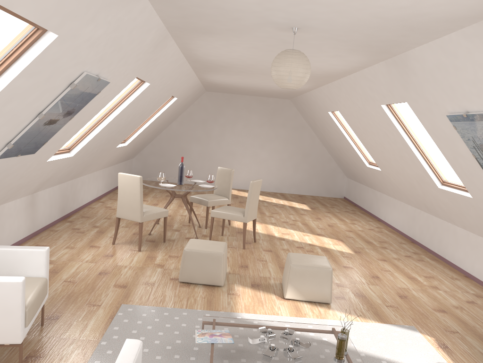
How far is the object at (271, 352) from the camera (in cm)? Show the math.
Endpoints: (274, 343), (263, 355)
True span ~ 11.2 cm
Span in pixels = sqrt((274 - 263)**2 + (355 - 343)**2) = 16 px
Focal length ~ 420 px
Depth = focal length * true span / span in pixels = 420 * 11.2 / 16 = 294.0 cm
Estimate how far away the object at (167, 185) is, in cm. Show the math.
Endpoints: (159, 183), (176, 186)
True span ~ 26.0 cm
Span in pixels = sqrt((176 - 159)**2 + (186 - 183)**2) = 17 px
Depth = focal length * true span / span in pixels = 420 * 26.0 / 17 = 642.4 cm
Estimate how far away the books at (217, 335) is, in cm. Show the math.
Endpoints: (195, 336), (231, 336)
True span ~ 27.2 cm
Span in pixels = 231 - 195 = 36 px
Depth = focal length * true span / span in pixels = 420 * 27.2 / 36 = 317.3 cm
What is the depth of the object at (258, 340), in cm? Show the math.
Endpoints: (248, 341), (266, 338)
True span ~ 13.5 cm
Span in pixels = sqrt((266 - 248)**2 + (341 - 338)**2) = 18 px
Depth = focal length * true span / span in pixels = 420 * 13.5 / 18 = 315.0 cm
